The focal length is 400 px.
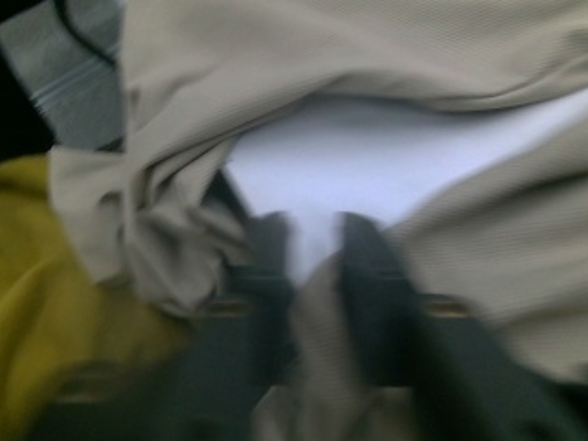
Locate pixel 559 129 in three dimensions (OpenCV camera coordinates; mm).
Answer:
(68, -23, 105)

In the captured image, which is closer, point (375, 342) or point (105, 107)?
point (375, 342)

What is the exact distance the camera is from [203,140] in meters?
0.122

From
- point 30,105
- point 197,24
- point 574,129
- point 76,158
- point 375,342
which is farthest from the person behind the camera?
point 30,105

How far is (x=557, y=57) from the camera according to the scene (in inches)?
4.57

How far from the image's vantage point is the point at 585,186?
0.097 m

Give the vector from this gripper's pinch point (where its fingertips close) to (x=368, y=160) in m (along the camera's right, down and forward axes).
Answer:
(0.017, -0.023, 0.001)

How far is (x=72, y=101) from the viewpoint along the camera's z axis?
114.8 cm

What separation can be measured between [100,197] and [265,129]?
98 mm

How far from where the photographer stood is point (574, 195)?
3.81 inches

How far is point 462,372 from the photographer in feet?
0.180

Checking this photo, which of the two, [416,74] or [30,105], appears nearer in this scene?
[416,74]

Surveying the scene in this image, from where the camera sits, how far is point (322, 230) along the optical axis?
0.103m

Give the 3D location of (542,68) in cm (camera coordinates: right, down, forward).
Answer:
(7.1, -4.3, 11.6)

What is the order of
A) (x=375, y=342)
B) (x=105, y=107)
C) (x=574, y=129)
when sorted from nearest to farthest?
(x=375, y=342), (x=574, y=129), (x=105, y=107)

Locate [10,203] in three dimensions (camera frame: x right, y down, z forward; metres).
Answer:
(-0.197, -0.012, 0.267)

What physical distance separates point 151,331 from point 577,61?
18.7cm

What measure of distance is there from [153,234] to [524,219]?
13.0 centimetres

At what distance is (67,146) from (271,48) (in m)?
1.146

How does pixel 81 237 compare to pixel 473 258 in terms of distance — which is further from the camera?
pixel 81 237

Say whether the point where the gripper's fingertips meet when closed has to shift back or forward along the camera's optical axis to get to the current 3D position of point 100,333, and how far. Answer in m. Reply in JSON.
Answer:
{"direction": "forward", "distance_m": 0.062}

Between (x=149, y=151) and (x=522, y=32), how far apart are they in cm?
12.5

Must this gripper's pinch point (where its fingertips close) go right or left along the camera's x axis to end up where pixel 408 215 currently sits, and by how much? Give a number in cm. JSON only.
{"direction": "right", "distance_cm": 2.4}

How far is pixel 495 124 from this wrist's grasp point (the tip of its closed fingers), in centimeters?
6.2

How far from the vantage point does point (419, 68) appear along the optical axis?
0.121 m

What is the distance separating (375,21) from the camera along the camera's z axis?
5.92 inches

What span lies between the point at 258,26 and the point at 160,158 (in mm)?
62
